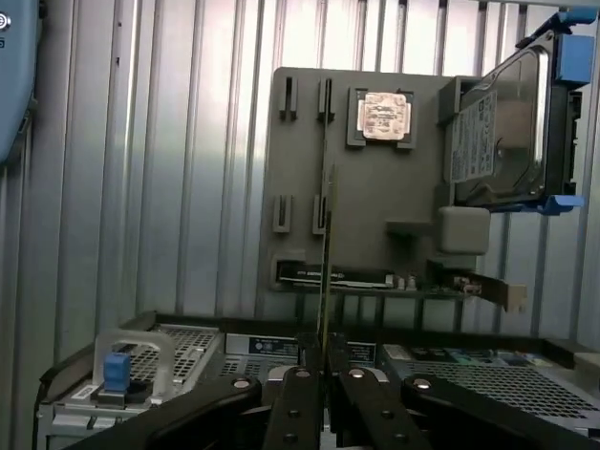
Distance to the spot at pixel 259,181 exceeds distance to the spot at pixel 310,415 by how much?

Roughly 28.3 cm

Measure the spot at pixel 310,415 to the spot at pixel 259,181, straight line.

Roughly 29.8 cm

How far off is the spot at pixel 353,68 from whoever took this picture?

Roughly 37.0 cm

Kindly provide the distance between the spot at pixel 353,68 and the spot at pixel 438,250.

Roughly 21.9 cm

What's the range from the camera to the spot at pixel 438,250?

Roughly 23.5 cm

Out of the spot at pixel 391,51 and the spot at pixel 353,384, which one is the farther away?

The spot at pixel 391,51

How far away from the viewer does the spot at pixel 438,396 sit?

Roughly 9.3 cm

Distance between the spot at pixel 391,51 and the spot at pixel 438,396 please

Roughly 35.4 cm

